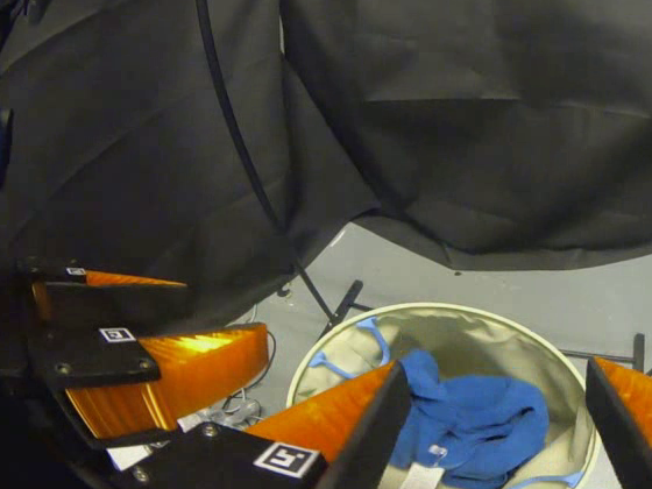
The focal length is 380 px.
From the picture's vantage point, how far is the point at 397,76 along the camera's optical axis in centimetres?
78.2

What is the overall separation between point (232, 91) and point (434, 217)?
667 millimetres

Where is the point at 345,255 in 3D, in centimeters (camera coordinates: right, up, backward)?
(5.8, -3.7, -114.5)

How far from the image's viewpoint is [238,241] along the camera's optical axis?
1133mm

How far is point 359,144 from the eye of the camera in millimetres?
959

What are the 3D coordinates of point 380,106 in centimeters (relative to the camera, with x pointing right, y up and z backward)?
(11.2, 37.3, -84.1)

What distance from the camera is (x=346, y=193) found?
111.7 centimetres

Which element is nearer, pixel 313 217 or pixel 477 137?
pixel 477 137

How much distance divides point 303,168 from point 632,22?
94.7 centimetres

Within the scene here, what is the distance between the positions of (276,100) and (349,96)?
8.68 inches

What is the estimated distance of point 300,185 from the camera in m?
1.11

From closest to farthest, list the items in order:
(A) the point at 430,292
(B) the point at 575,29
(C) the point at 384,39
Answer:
1. (B) the point at 575,29
2. (C) the point at 384,39
3. (A) the point at 430,292

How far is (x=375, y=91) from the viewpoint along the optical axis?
83.3 centimetres

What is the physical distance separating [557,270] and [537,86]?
0.57 metres

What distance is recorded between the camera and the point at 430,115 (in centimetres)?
79.4

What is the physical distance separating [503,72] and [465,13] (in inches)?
6.99

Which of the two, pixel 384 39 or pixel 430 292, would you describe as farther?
pixel 430 292

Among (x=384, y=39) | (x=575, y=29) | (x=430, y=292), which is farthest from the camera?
(x=430, y=292)

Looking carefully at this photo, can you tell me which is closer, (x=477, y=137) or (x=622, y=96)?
(x=622, y=96)

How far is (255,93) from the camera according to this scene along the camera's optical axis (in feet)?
3.01

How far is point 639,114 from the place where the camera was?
534 millimetres

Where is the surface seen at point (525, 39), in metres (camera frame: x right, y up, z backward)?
(0.370, 0.487, -0.576)

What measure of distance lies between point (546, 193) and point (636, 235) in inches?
12.49
